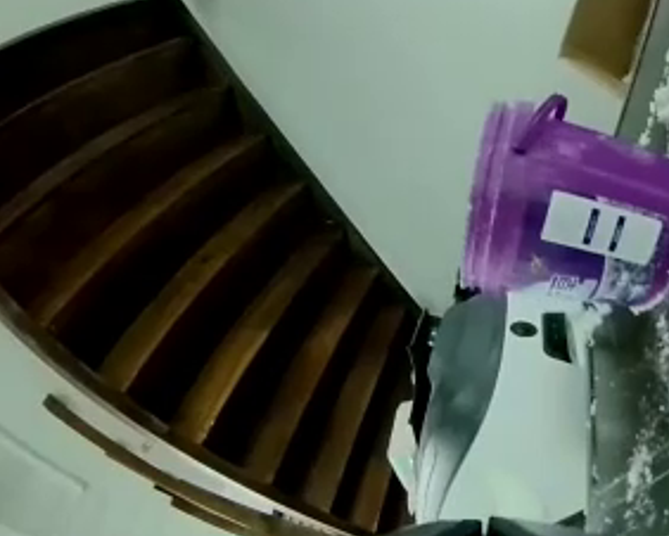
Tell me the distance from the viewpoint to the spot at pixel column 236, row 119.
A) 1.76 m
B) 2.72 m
A
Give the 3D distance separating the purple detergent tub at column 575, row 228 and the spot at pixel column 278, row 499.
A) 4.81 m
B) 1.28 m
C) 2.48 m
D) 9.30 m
B
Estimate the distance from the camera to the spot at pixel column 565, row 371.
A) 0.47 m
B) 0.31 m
A
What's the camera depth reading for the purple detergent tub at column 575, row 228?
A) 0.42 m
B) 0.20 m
B
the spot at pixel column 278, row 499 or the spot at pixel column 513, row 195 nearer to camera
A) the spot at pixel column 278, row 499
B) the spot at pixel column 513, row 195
B
